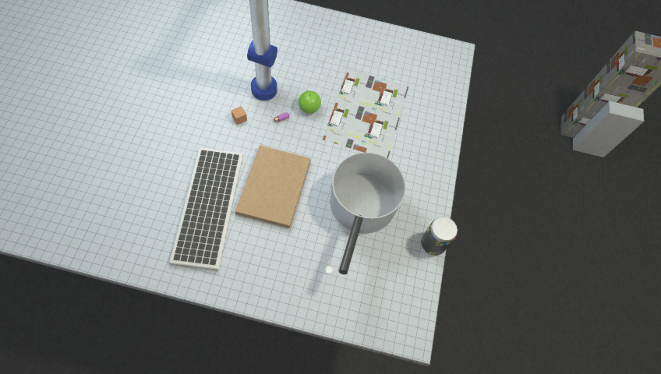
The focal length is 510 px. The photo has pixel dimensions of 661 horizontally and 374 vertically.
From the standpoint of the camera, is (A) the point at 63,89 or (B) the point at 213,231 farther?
(A) the point at 63,89

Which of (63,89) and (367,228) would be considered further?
(63,89)

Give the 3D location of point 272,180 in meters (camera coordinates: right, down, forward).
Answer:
(-0.167, -0.019, 1.462)

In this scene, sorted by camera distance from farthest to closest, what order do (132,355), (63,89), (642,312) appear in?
(642,312)
(132,355)
(63,89)

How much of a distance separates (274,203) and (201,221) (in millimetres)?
205

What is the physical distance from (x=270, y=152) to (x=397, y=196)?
0.392 m

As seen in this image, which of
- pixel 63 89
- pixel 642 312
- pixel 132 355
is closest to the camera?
pixel 63 89

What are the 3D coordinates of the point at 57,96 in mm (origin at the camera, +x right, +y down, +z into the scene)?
(-833, -277, 1552)

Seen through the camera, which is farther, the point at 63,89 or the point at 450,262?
the point at 450,262

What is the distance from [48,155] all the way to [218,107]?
19.73 inches

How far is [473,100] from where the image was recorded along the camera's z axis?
247.0 cm

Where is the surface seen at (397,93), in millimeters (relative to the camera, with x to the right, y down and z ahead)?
(218, -308, 1668)

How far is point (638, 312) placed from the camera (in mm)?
2056

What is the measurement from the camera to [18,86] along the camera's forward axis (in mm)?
1555

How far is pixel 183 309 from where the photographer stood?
1908 millimetres

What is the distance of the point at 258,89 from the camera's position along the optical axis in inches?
62.41

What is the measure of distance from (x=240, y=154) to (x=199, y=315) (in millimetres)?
739

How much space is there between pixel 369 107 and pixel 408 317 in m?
0.669

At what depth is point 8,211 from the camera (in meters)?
1.376

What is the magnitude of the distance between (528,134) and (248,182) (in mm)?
1531

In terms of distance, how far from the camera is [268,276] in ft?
4.449

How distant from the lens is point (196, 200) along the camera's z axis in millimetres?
1419

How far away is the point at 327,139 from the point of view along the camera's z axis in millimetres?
1566
